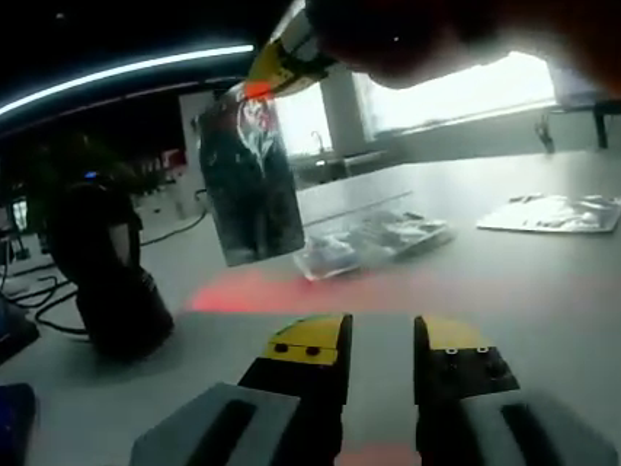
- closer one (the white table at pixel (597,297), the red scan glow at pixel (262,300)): the white table
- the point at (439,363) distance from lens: 80 mm
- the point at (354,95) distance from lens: 2229 mm
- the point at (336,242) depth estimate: 391 mm
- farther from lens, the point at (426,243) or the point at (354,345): the point at (426,243)
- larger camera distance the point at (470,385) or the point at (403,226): the point at (403,226)
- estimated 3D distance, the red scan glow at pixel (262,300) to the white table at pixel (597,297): 271 mm
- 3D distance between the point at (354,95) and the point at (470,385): 2448 mm
